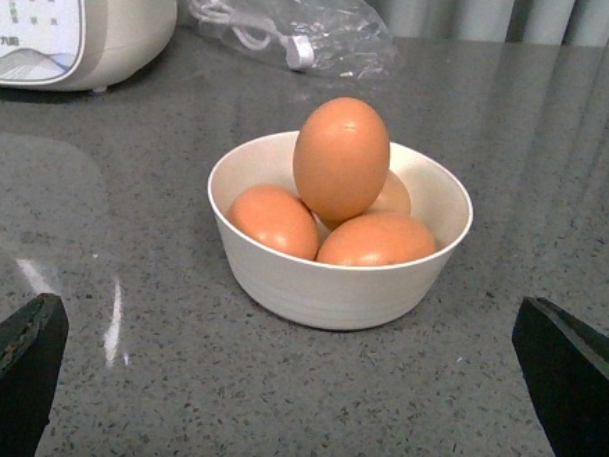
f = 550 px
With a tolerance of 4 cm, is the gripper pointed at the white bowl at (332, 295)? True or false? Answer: false
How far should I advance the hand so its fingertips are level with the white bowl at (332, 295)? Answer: 9.0 cm
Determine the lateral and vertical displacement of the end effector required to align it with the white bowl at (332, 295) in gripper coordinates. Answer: right: 3.0 cm and down: 7.5 cm
